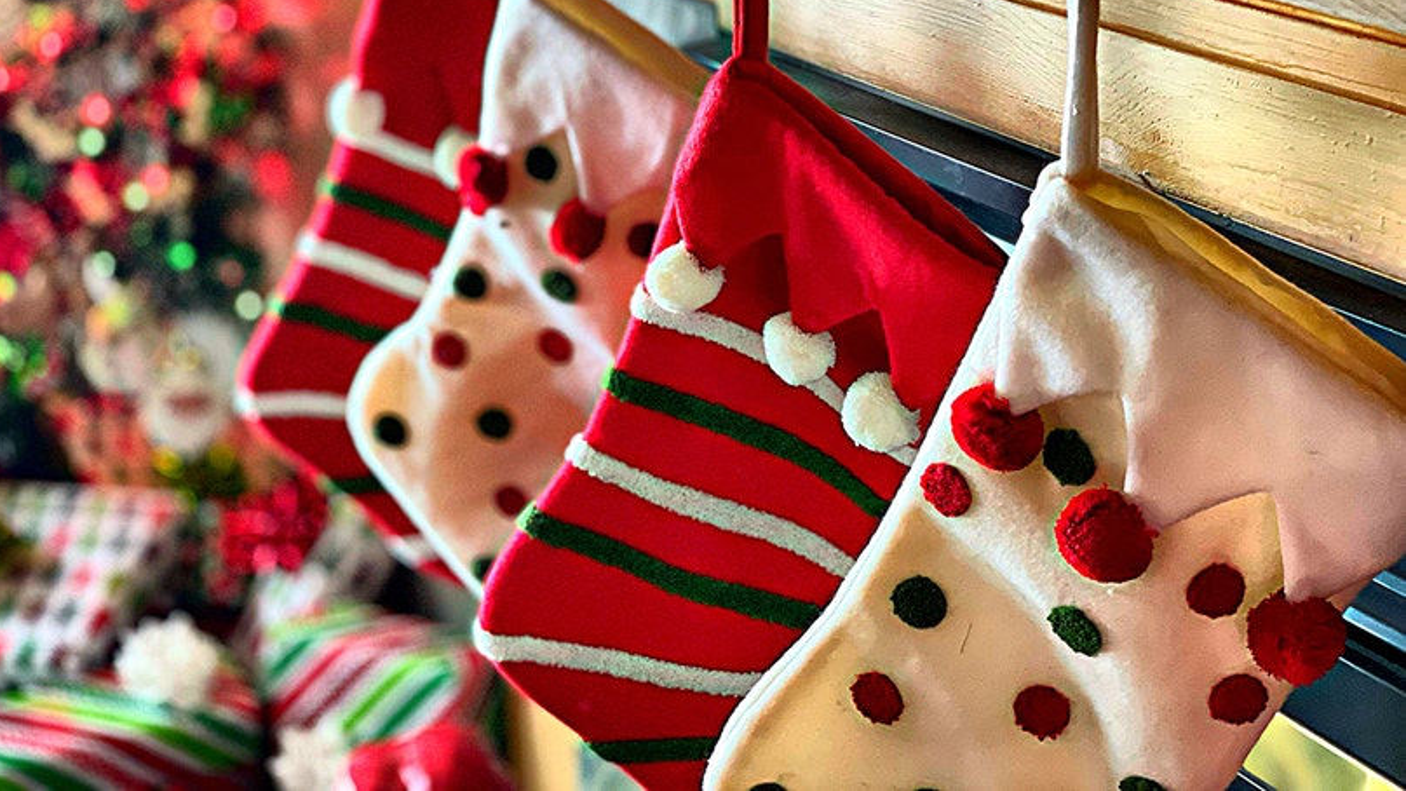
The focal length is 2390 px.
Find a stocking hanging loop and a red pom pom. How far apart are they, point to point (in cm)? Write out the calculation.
Stocking hanging loop: at (1082, 72), depth ~ 86.9 cm
Red pom pom: at (1105, 535), depth ~ 86.6 cm
Offset in the image plane ~ 16.9 cm
Depth offset = 86.9 - 86.6 = 0.3 cm
Total distance = sqrt(offset in the image plane**2 + depth offset**2) = sqrt(16.9**2 + 0.3**2) = 16.9 cm
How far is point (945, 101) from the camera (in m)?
1.027
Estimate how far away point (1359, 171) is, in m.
0.910
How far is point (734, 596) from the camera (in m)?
0.973
